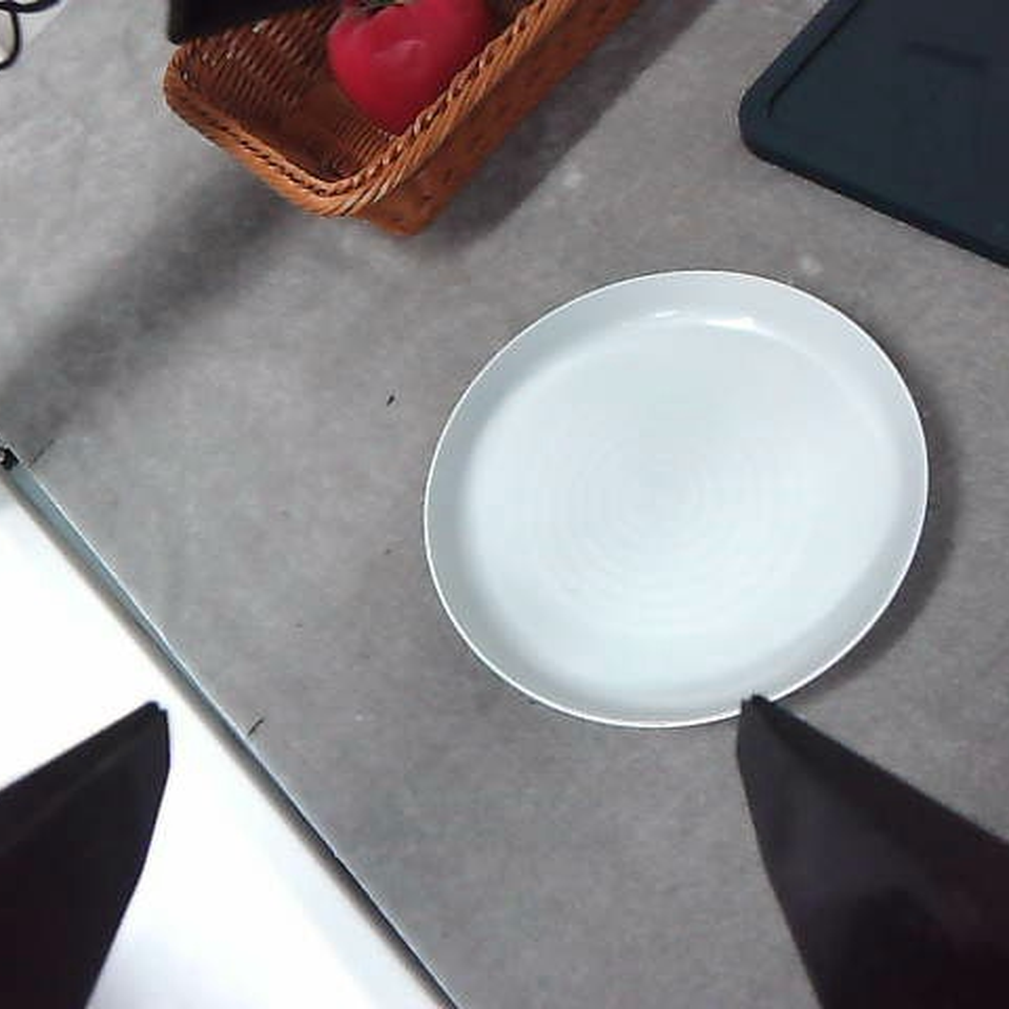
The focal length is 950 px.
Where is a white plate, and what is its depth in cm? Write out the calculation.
Pixel: (677, 499)
Opposite edges: (425, 498), (925, 498)
Size in pixels = 925 − 425 = 500 px
True size ≈ 18.4 cm
Distance from the camera = focal length × true size ÷ size in pixels = 950 × 18.4 ÷ 500 = 35.0 cm
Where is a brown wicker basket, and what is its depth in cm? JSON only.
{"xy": [253, 85], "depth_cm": 52.8}
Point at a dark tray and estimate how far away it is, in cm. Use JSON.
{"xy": [953, 114], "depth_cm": 38.4}
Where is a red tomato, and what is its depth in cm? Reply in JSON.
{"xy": [398, 51], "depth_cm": 44.1}
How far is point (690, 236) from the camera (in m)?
0.415
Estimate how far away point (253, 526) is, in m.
0.444
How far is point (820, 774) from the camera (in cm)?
9.9
